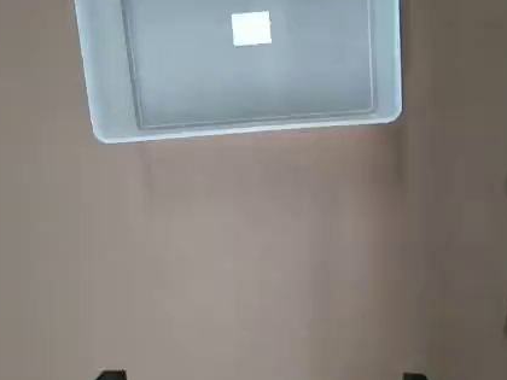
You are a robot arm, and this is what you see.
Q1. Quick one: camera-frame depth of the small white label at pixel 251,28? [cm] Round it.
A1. 56

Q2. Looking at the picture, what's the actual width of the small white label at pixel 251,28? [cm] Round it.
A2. 5

